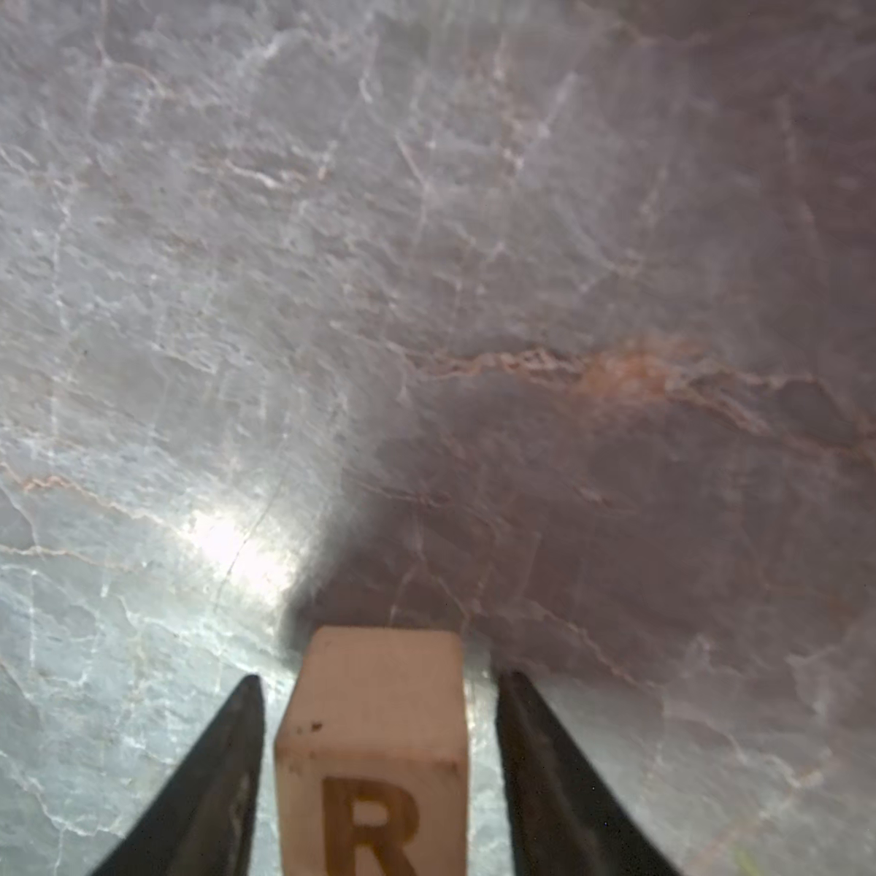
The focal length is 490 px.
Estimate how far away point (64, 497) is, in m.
0.107
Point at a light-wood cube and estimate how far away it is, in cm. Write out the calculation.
Pixel: (372, 734)
Edge pixels: (274, 751), (468, 751)
Span in the image = 468 - 274 = 194 px
Real span ≈ 3.0 cm
Depth = focal length · real span / span in the image = 490 · 3.0 / 194 = 7.6 cm
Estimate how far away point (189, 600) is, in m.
0.109
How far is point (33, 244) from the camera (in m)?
0.097
